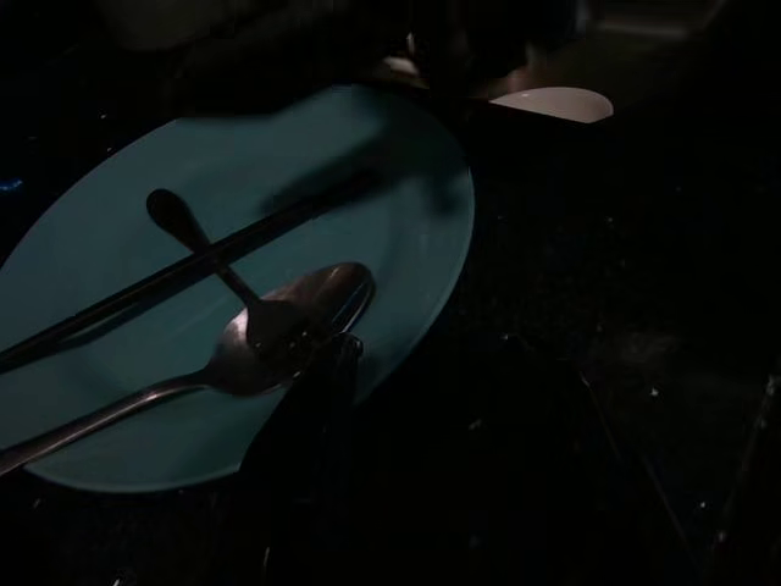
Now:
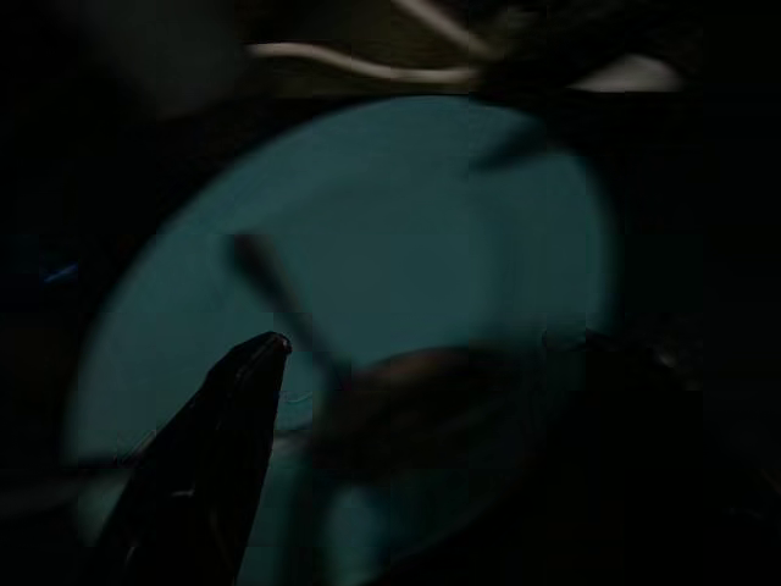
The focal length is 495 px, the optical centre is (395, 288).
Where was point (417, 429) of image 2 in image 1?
[297, 356]
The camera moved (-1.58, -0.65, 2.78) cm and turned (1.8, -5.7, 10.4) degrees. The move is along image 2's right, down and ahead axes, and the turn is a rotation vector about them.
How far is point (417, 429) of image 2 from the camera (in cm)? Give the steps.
Same point in image 1: (297, 356)
Lens distortion: small
With the camera's turn undone = (297, 356) rotated by (-1.8, 5.7, -10.4) degrees = (362, 383)
Parallax in x = 362 - 417 = -55 px
Pixels from centre = 362 - 395 = -33 px
Depth = (focal length × move right - pixels from centre × move ahead) / parallax = (495 × (-1.58) - (-33) × 2.78) / (-55) = (-782.1 - (-91.74)) / (-55) = -690.36 / (-55) = 12.6 cm
